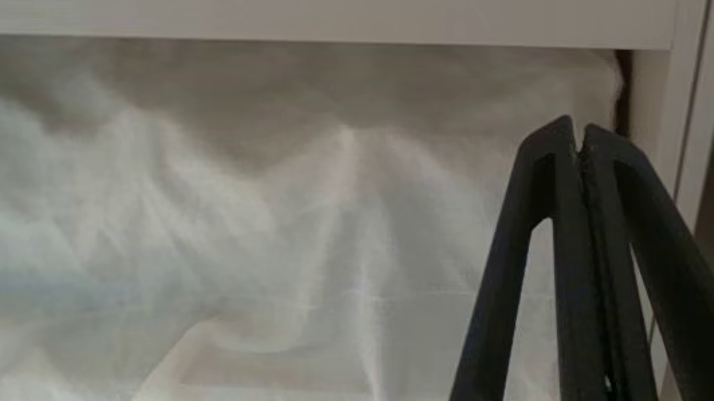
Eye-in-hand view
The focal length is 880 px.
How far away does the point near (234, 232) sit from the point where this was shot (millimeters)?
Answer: around 791 mm
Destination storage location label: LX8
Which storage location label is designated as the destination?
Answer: LX8
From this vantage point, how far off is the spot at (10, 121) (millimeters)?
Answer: around 849 mm
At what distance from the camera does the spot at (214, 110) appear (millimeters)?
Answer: around 774 mm
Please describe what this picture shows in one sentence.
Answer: A black gripper with its fingers together is positioned in front of a creased, pale fabric that hangs or lies within a white frame.
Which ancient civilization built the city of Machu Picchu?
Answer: The Inca civilization
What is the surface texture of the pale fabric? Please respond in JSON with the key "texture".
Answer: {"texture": "wrinkled"}
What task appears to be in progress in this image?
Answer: Possibly approaching or handling a cloth
